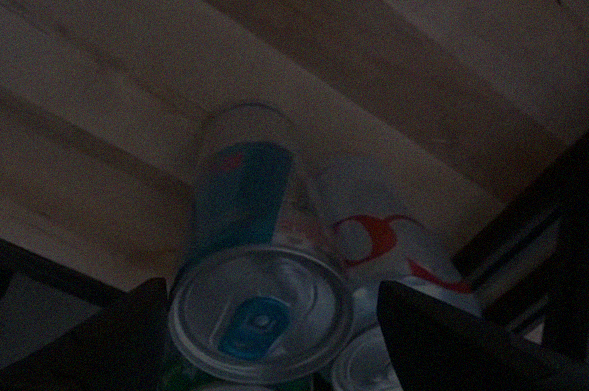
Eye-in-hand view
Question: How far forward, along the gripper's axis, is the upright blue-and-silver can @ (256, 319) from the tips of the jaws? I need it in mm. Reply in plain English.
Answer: It's 10 mm.

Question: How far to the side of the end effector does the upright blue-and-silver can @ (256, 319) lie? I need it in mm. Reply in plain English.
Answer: Something like 7 mm left.

